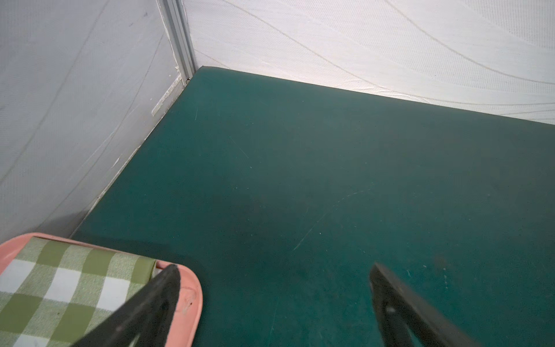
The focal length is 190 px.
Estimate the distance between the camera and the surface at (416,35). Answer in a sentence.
The surface at (416,35) lies at roughly 32.3 centimeters from the camera.
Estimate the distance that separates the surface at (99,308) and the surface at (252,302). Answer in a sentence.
The surface at (252,302) lies at a distance from the surface at (99,308) of about 13.2 centimeters.
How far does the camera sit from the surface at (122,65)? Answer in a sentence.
In this image, the depth of the surface at (122,65) is roughly 29.2 centimeters.
